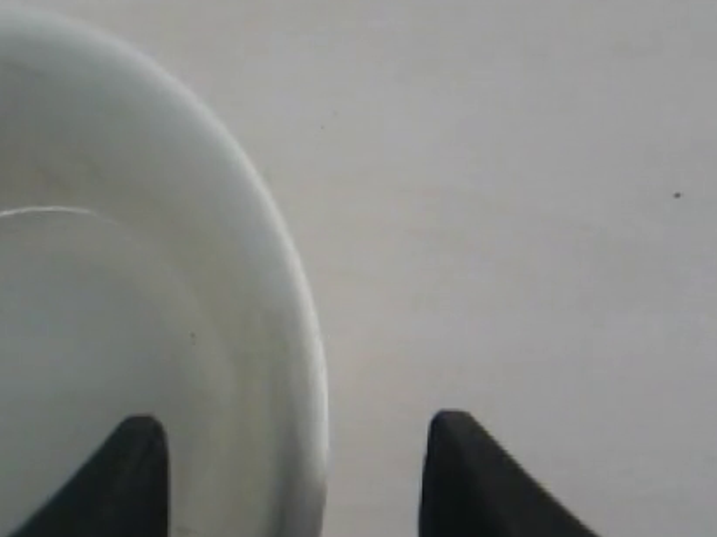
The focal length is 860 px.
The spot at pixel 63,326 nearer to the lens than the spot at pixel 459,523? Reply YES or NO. NO.
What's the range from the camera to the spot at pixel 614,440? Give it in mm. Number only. 148
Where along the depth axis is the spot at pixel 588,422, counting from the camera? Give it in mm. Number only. 149
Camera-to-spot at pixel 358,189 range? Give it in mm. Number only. 163
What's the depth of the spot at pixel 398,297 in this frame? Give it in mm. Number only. 158
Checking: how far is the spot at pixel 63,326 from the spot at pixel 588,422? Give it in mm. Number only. 95
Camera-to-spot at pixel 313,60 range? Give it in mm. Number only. 169
